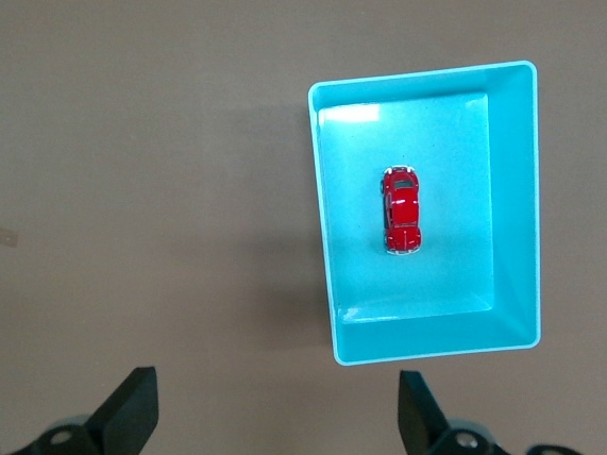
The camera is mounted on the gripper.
**Question:** Estimate the distance from the camera to the spot at (440, 119). In cm, please.
**Answer:** 53.0

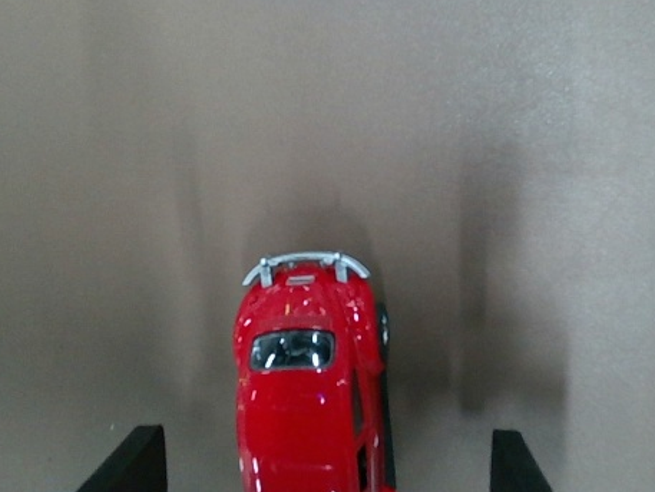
**Question:** Estimate the distance from the camera to the spot at (267, 105). In cm, please.
**Answer:** 17.7

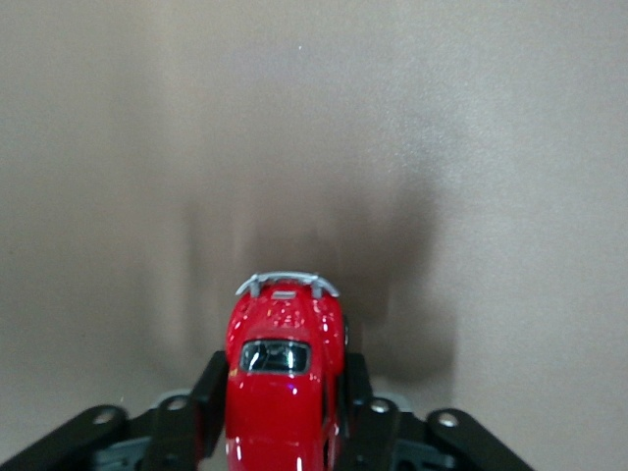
**Question:** Estimate the distance from the camera to the spot at (49, 355). In cm, please.
**Answer:** 17.2

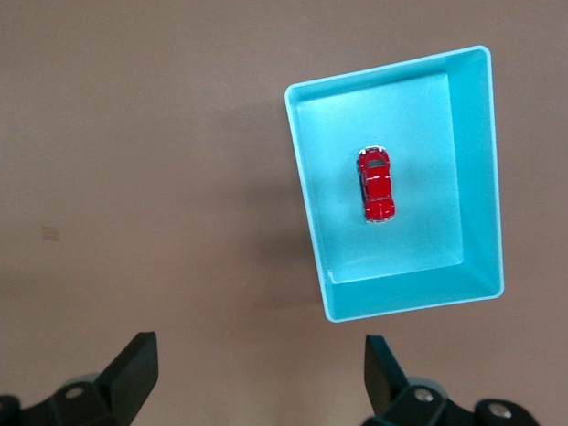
**Question:** Estimate the distance from the camera to the spot at (230, 131). In cm, please.
**Answer:** 53.3

